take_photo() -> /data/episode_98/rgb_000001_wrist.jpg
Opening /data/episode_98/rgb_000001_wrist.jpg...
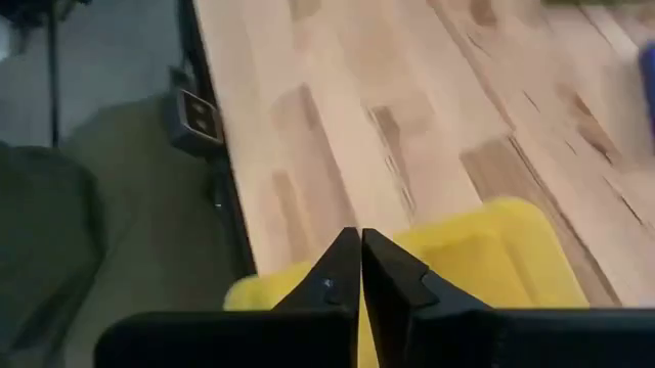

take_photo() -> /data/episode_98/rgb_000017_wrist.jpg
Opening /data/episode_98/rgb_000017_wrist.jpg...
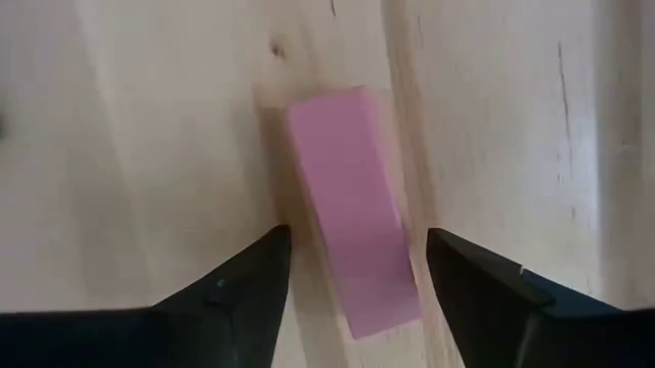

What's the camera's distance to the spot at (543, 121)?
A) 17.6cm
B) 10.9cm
B
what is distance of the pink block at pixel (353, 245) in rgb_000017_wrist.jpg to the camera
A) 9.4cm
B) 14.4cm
A
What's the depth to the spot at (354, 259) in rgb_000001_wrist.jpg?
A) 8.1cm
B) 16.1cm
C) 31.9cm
A
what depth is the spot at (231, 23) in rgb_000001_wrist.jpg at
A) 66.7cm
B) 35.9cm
B
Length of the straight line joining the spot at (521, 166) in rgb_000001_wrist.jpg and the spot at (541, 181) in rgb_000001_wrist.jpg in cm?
1.6cm.
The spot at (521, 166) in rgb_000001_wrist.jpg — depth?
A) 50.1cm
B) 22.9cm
B
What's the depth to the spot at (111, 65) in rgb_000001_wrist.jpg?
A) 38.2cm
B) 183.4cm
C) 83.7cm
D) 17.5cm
B
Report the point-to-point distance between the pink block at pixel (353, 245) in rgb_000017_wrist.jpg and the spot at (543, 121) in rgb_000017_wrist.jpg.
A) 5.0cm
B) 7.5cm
B
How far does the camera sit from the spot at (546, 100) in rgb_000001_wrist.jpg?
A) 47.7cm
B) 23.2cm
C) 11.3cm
B
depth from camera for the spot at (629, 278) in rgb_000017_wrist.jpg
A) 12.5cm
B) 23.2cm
A
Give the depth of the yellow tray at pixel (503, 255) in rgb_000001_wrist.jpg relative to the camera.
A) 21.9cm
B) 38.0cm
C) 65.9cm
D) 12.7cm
A
